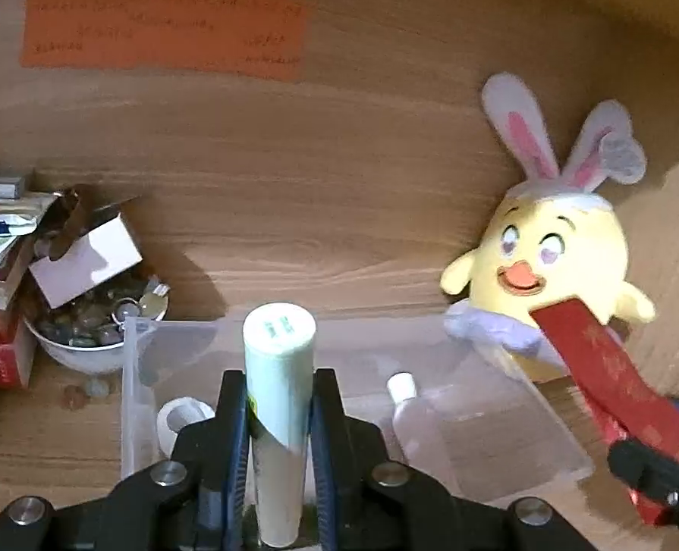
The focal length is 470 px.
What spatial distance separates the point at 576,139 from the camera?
1.470ft

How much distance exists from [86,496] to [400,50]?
1.282 ft

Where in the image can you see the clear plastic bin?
(525,445)

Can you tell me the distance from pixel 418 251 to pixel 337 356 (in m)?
0.174

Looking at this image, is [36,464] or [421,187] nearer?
[36,464]

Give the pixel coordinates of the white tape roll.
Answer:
(180, 418)

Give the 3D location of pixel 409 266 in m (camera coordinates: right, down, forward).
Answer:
(0.070, -0.009, 0.464)

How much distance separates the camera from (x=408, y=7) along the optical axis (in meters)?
0.324

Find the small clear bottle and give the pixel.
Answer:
(415,418)

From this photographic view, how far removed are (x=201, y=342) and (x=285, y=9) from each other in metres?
0.241

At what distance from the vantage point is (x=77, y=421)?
268 millimetres

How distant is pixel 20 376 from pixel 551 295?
1.323 feet

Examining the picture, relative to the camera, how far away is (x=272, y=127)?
13.49 inches

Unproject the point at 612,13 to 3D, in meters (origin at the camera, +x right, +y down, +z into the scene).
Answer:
(0.278, -0.251, 0.347)

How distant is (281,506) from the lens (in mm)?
125

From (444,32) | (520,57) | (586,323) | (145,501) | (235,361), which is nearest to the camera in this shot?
(145,501)

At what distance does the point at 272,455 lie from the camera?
0.113 meters

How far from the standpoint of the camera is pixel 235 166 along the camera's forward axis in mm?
348

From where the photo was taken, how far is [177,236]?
36.0 cm

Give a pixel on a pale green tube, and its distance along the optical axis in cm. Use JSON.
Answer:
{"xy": [278, 384], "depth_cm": 10.1}

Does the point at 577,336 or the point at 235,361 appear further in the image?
the point at 235,361
